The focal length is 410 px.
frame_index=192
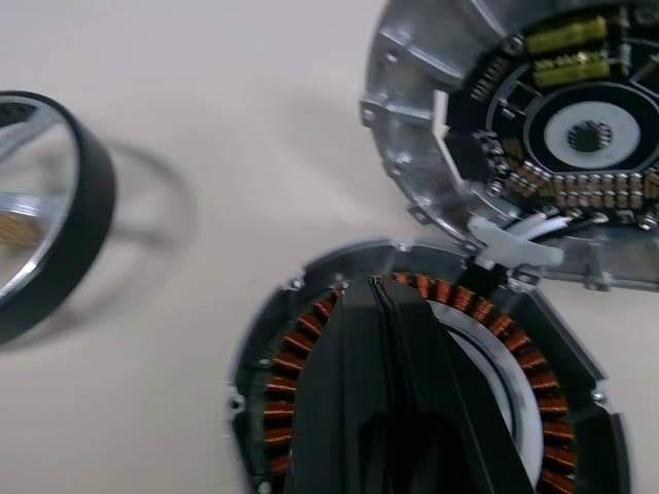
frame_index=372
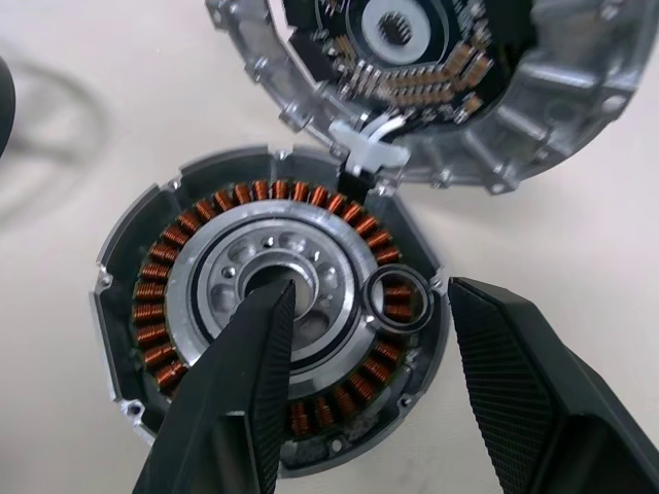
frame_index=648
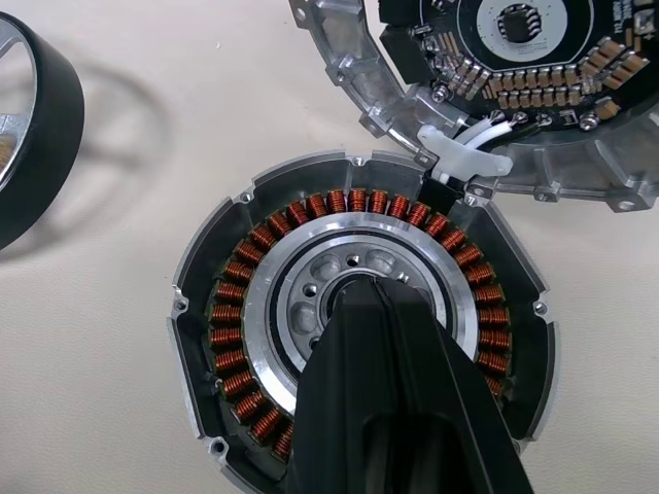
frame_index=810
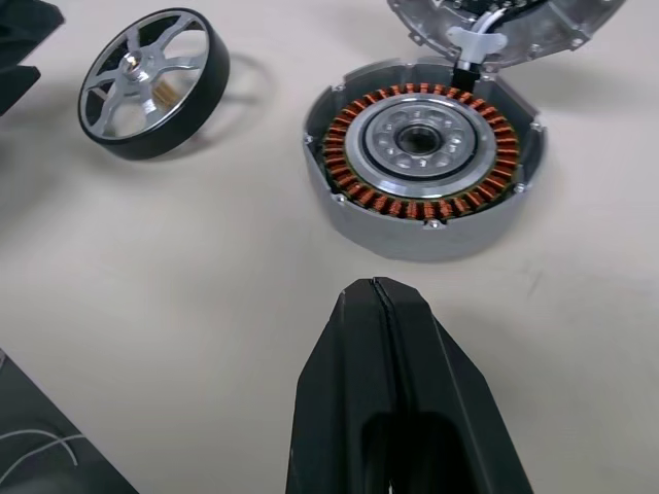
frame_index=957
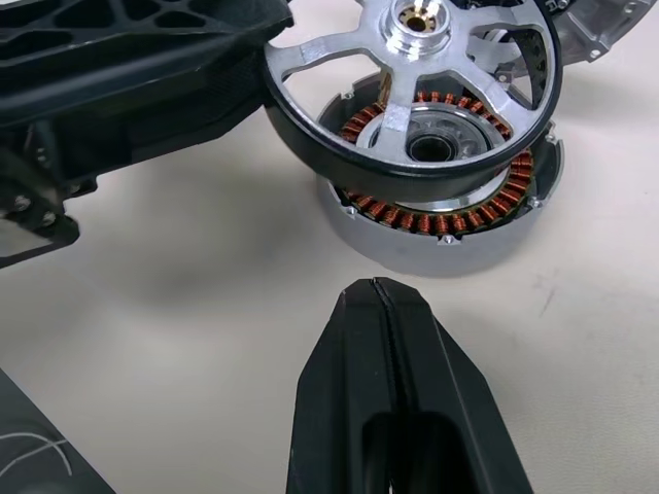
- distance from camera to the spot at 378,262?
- Approx. 6.4 inches
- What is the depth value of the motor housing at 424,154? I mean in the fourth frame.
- Approx. 6.2 inches
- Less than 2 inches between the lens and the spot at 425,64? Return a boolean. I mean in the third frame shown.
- False
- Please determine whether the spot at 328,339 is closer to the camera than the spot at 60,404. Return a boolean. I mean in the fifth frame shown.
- True
